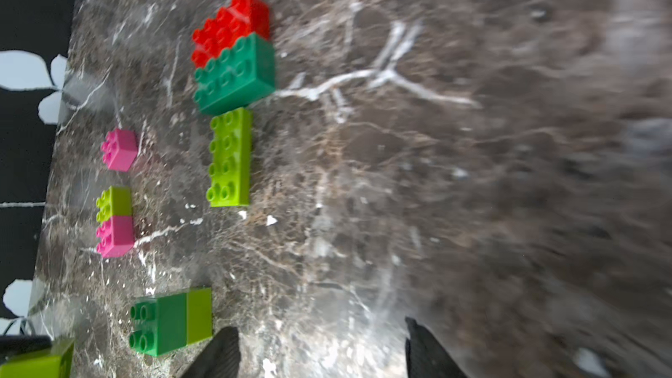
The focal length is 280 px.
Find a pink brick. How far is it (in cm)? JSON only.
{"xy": [119, 148], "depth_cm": 30.3}
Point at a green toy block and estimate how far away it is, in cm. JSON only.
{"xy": [237, 78], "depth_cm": 18.6}
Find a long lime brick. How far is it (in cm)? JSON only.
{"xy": [229, 171], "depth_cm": 19.0}
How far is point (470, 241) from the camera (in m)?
0.112
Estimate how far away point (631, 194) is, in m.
0.087
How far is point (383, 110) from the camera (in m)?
0.141
